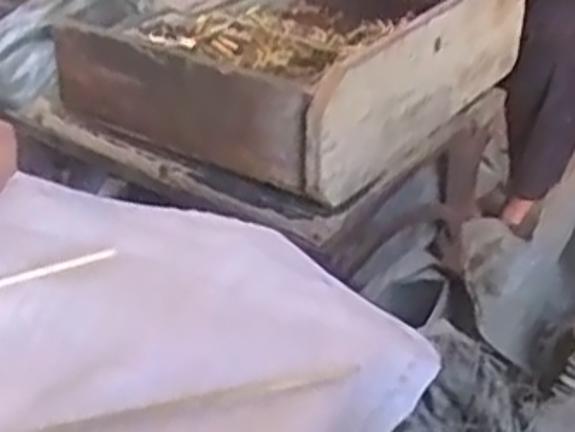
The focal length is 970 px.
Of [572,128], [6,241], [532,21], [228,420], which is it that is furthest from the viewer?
[572,128]

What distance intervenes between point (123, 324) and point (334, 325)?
0.128 meters

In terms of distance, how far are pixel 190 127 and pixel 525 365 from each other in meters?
0.459

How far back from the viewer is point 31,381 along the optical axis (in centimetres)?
56.1

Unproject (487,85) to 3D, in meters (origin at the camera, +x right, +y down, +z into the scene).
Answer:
(0.257, -0.168, 1.251)

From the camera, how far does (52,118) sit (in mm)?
1140

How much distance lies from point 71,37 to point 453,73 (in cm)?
44.8

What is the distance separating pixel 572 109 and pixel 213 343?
3.234 ft

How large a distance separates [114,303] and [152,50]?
1.588ft

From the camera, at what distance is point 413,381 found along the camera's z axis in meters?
0.581

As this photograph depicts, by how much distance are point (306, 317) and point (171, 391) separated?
0.097 metres

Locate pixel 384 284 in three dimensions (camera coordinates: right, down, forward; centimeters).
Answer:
(8.7, 6.1, 87.3)

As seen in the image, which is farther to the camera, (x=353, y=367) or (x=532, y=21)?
(x=532, y=21)

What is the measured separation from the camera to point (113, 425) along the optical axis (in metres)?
0.521

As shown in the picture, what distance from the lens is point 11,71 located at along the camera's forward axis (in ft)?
5.314

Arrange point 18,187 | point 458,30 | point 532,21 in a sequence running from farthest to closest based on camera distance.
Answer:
1. point 532,21
2. point 458,30
3. point 18,187

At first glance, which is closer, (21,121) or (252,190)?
(252,190)

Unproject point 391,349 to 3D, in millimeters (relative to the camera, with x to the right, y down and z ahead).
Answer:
(63, 81, 593)

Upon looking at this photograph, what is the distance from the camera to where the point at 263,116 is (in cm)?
98.6

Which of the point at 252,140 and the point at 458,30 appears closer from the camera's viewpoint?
the point at 252,140

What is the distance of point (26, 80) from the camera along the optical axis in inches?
63.56

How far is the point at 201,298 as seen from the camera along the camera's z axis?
1.958 feet

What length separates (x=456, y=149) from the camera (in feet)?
4.421
